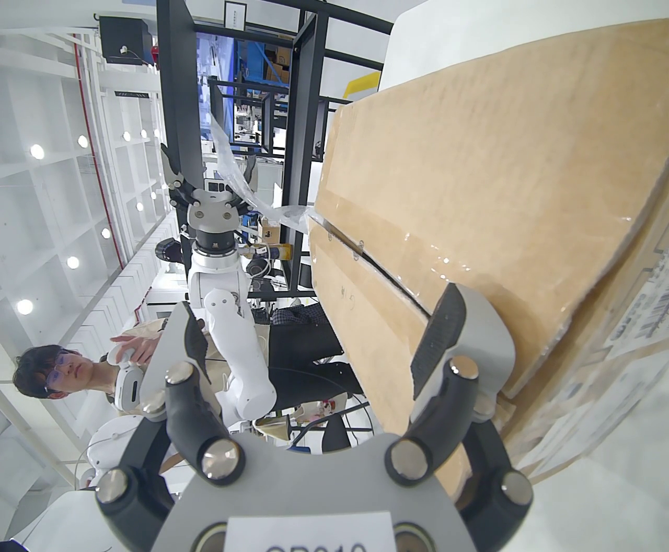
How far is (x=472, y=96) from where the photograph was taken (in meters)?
0.11

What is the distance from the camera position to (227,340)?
1.548 feet

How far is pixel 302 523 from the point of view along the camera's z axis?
51 mm

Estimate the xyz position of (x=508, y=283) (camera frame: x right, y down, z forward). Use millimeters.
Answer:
(68, 4, 91)

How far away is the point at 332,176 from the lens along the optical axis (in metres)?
0.27

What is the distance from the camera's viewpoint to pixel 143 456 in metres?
0.06

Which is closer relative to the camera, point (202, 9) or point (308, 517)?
point (308, 517)

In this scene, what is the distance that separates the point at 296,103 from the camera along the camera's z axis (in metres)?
0.81

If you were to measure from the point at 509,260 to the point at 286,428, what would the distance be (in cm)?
150.2

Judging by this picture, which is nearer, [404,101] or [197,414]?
[197,414]

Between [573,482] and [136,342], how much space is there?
116.6cm

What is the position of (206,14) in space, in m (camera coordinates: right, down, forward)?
(-1.380, -3.001, 2.650)

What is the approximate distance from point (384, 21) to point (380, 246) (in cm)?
73.0

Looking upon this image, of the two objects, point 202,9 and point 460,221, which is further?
point 202,9

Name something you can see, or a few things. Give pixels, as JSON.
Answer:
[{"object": "tape", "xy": [250, 194]}]

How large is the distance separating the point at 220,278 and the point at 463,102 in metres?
0.41

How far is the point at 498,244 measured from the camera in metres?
0.10

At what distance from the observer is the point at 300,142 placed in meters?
0.71
